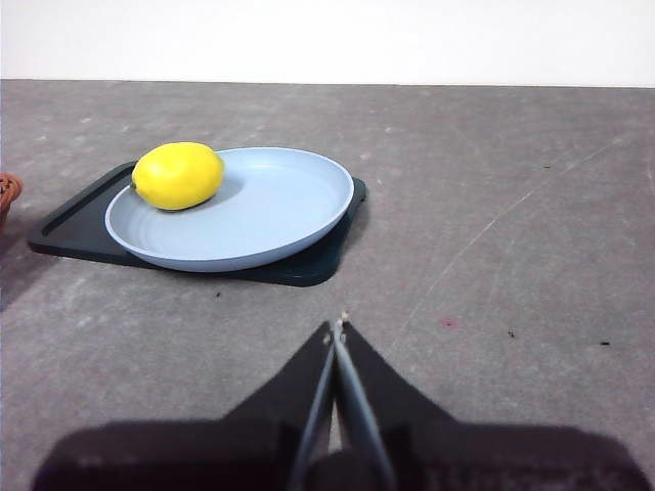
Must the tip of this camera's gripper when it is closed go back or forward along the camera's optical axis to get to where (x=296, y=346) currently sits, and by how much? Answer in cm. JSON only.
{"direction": "forward", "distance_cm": 16.0}

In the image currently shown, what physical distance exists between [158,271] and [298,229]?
0.368ft

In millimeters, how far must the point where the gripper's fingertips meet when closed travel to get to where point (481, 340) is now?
182

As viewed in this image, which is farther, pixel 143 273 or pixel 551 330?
pixel 143 273

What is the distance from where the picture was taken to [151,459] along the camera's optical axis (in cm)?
5.2

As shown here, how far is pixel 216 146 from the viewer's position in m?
0.56

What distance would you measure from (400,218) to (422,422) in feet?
1.09

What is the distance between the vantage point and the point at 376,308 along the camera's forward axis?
307 millimetres

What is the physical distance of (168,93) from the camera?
745 mm

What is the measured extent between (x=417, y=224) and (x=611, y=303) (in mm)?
153

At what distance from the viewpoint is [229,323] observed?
30.3 cm

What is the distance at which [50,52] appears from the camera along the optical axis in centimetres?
82.4

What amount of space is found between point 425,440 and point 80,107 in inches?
31.07

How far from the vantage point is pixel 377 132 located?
572mm

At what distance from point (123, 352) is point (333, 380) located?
0.22m

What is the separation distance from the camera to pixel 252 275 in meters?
0.34

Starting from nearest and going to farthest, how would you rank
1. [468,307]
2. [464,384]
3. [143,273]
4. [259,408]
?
[259,408], [464,384], [468,307], [143,273]

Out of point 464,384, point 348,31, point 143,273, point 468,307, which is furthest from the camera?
point 348,31

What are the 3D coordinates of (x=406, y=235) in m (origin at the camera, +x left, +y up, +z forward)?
(-0.058, 0.007, 0.377)

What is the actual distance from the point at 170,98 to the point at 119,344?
533mm

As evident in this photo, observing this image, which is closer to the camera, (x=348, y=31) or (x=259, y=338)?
(x=259, y=338)

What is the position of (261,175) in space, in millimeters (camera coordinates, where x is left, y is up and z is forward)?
(73, 68, 455)

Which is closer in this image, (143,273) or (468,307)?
(468,307)

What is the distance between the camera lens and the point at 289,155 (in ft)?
1.50

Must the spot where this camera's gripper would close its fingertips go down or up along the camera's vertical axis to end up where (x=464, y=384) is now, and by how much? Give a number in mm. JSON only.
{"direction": "down", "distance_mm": 47}

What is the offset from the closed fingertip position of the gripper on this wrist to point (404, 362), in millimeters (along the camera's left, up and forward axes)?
(-39, -39, 145)

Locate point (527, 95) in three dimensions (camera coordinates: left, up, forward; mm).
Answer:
(-273, 212, 661)
